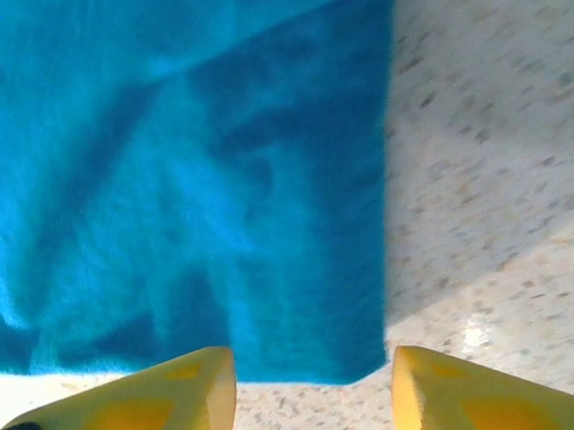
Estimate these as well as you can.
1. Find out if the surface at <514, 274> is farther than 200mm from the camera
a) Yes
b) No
b) No
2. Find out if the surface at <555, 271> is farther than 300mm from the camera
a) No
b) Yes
a) No
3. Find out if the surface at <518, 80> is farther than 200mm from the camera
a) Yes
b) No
b) No
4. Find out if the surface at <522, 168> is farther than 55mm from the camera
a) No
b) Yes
b) Yes
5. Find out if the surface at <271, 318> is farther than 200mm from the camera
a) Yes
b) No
b) No
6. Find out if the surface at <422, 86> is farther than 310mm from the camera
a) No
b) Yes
a) No
